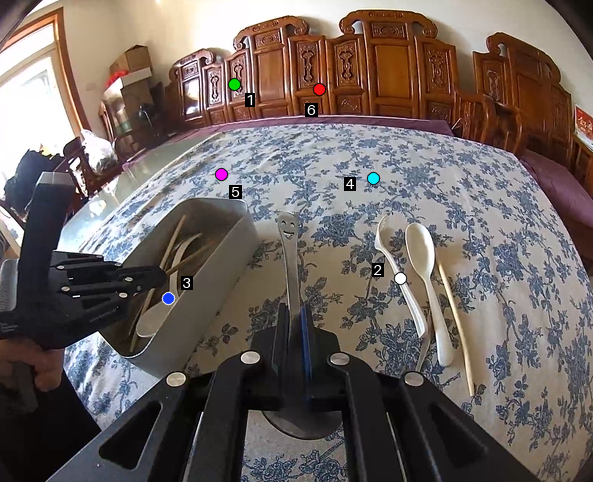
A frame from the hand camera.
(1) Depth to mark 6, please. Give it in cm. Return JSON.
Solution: {"answer_cm": 114.0}
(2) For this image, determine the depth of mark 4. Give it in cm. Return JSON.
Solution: {"answer_cm": 37.1}
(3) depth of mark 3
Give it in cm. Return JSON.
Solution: {"answer_cm": 22.9}
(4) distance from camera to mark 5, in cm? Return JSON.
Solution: {"answer_cm": 47.2}
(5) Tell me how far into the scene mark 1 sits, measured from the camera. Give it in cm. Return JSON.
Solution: {"answer_cm": 131.1}
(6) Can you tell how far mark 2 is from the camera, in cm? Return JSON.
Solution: {"answer_cm": 21.9}
